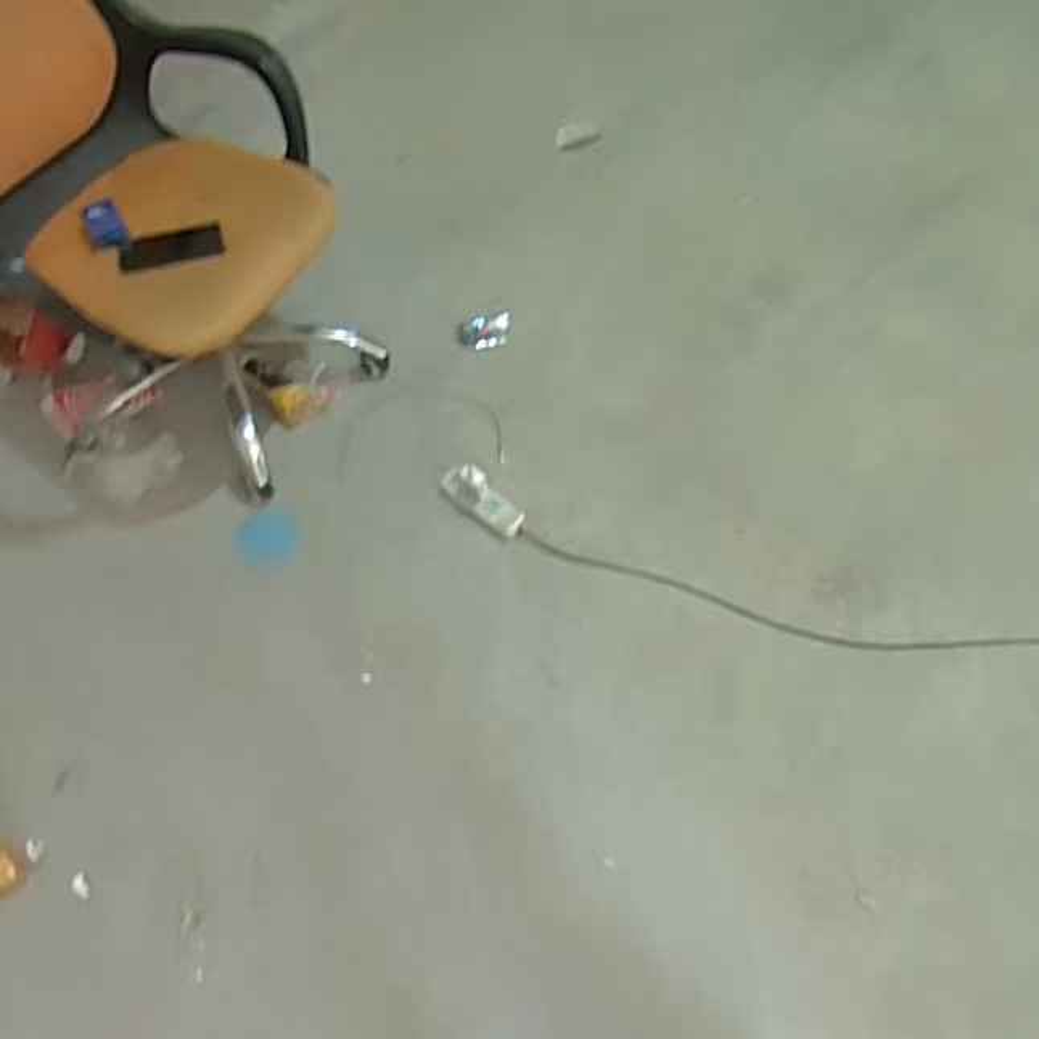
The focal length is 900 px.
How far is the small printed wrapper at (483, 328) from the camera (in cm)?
179.0
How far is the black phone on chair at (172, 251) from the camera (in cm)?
145.6
